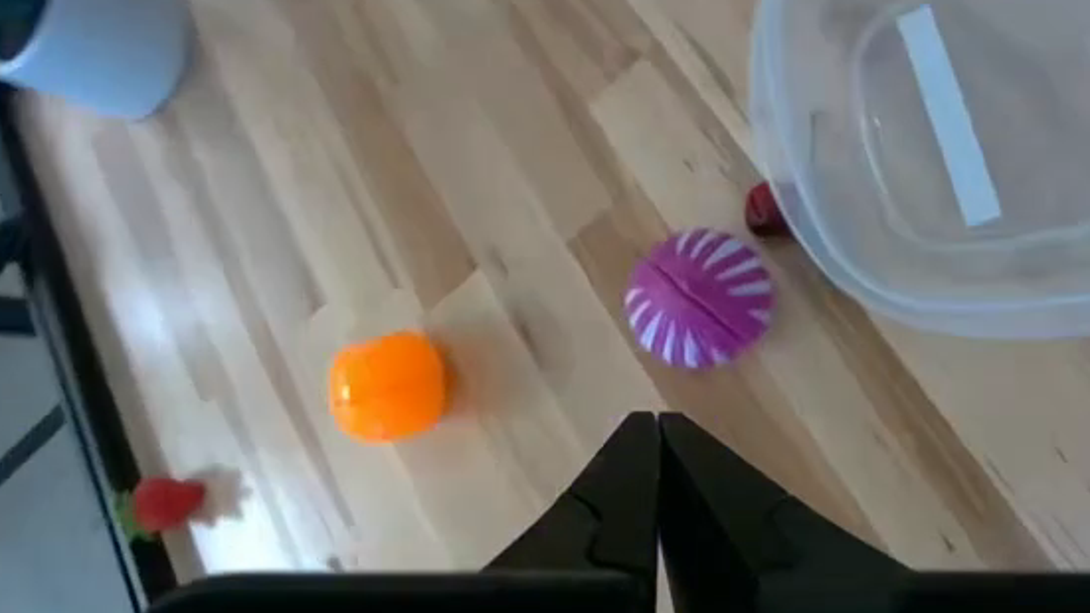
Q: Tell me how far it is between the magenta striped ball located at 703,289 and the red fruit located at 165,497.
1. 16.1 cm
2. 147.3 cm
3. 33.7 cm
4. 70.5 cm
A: 3
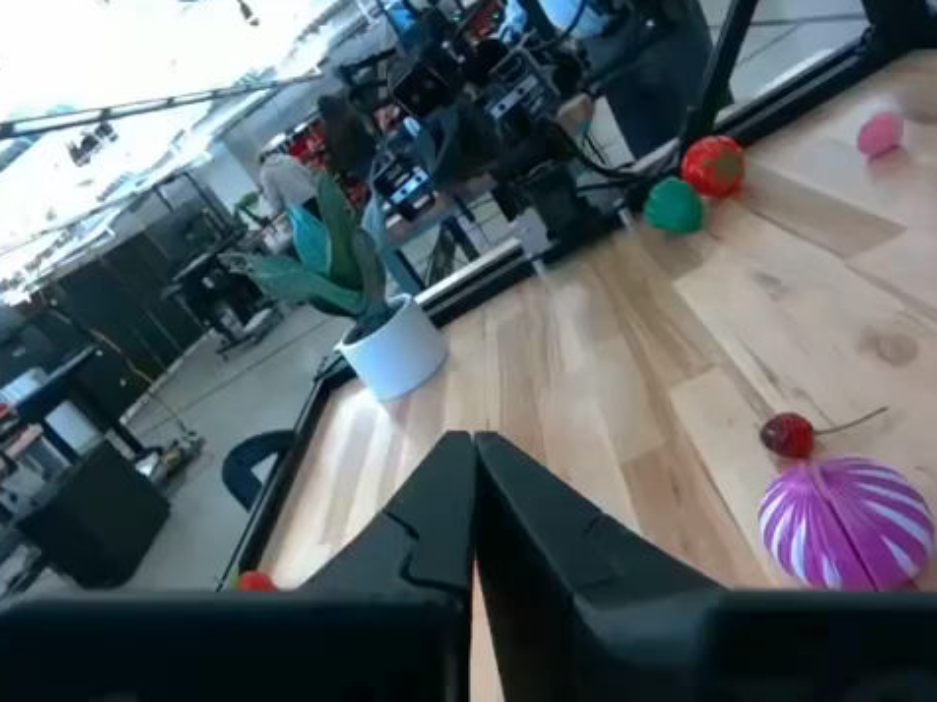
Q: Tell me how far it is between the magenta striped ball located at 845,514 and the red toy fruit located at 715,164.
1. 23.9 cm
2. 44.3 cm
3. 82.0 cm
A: 2
